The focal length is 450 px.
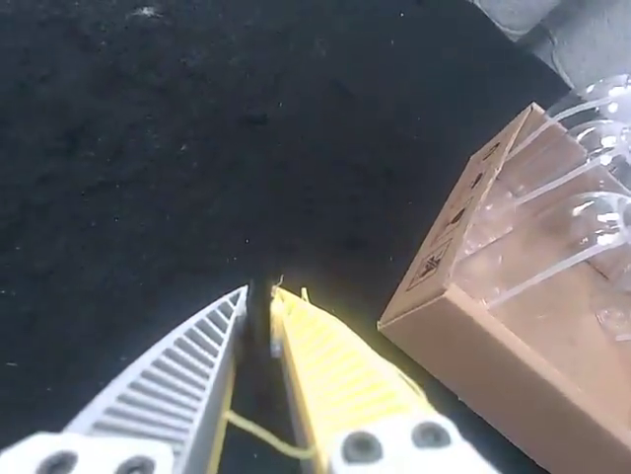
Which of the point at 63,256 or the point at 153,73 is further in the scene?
the point at 153,73

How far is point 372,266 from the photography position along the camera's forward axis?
221mm

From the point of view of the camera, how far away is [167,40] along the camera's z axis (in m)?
0.237

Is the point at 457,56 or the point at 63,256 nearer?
the point at 63,256

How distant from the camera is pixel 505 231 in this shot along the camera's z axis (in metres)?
0.272

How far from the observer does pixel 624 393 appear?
9.87 inches

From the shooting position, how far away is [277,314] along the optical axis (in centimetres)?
12.8

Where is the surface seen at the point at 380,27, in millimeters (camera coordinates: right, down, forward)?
(52, -142, 313)

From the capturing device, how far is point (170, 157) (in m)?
0.206

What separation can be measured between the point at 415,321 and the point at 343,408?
104mm

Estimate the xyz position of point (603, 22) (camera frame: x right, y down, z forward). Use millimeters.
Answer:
(338, -237, 503)

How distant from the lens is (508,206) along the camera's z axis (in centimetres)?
27.7

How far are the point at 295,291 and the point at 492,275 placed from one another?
122 mm

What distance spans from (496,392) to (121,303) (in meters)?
0.156

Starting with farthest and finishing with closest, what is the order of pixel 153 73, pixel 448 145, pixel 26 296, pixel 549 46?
pixel 549 46 → pixel 448 145 → pixel 153 73 → pixel 26 296

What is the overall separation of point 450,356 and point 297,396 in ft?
0.366

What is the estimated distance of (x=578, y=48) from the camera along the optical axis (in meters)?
0.531

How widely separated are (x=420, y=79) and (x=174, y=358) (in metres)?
0.265

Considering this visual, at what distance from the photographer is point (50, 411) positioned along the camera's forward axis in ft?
0.484

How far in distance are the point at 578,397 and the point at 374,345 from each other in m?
0.080

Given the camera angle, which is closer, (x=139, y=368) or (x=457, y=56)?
(x=139, y=368)

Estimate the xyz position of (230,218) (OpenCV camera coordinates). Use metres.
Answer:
(-0.034, -0.006, 0.204)

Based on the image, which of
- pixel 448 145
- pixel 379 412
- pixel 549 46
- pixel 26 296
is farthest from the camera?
pixel 549 46
